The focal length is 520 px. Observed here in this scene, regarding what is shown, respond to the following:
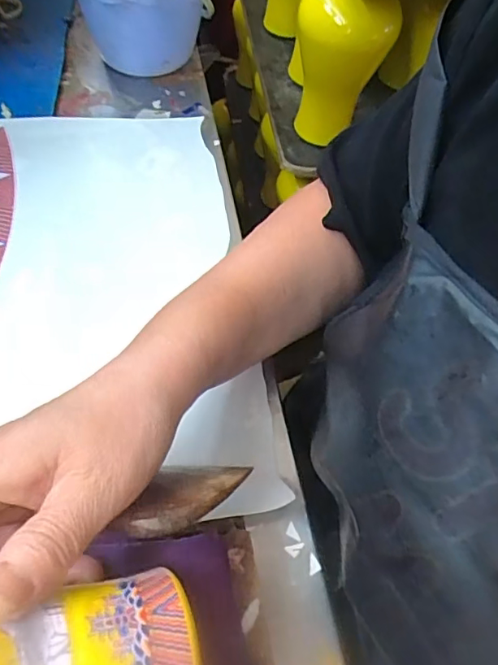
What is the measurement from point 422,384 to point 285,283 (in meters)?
0.113

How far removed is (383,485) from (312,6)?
0.491 metres

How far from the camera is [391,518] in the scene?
0.230 meters

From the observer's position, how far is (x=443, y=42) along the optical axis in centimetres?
23.1

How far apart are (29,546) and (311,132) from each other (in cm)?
57.8

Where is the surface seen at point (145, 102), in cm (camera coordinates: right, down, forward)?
(-11.0, -24.3, 53.3)

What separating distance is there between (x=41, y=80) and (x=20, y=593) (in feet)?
1.690

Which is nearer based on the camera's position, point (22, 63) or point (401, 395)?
point (401, 395)

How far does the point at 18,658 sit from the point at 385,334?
0.179m

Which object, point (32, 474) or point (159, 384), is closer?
point (32, 474)

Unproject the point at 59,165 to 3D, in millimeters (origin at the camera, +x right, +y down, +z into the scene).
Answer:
(-177, -156, 472)

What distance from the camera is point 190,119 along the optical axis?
52.9cm

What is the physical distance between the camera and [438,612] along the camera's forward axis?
21.3 centimetres

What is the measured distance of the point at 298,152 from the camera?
23.80 inches

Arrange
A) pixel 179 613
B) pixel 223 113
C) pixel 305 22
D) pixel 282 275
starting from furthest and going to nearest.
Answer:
pixel 223 113
pixel 305 22
pixel 282 275
pixel 179 613

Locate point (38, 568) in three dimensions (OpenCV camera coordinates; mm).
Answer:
(-75, 84, 188)

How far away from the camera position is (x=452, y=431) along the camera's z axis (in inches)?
8.23

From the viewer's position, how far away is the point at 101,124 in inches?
19.95

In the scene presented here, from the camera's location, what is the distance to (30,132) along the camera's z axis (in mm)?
486

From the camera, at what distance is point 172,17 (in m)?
0.481

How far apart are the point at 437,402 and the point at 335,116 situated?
0.495 m

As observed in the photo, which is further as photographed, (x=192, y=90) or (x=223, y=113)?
(x=223, y=113)

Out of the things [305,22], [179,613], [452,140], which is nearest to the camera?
[179,613]
